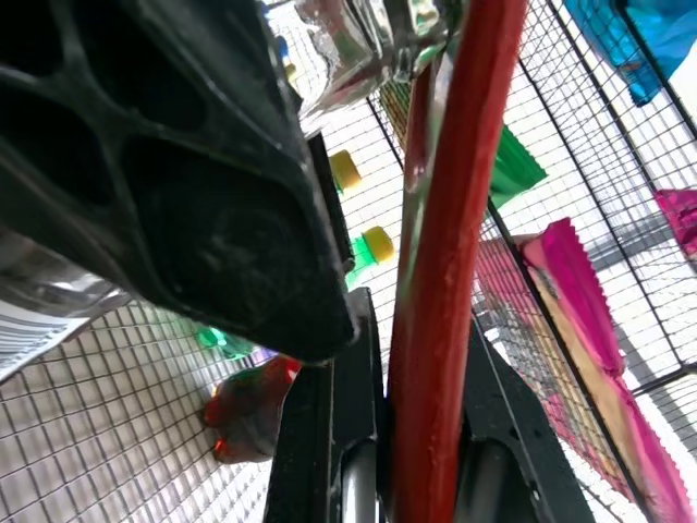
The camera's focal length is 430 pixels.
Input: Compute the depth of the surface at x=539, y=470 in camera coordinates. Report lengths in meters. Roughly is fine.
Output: 0.05 m
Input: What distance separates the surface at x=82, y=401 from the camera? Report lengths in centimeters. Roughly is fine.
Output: 20 cm
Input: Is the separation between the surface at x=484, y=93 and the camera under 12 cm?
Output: yes
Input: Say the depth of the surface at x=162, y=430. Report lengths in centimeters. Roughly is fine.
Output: 24 cm
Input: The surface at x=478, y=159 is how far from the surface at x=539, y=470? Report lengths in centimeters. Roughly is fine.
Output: 4 cm
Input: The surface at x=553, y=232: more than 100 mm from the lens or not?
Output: yes
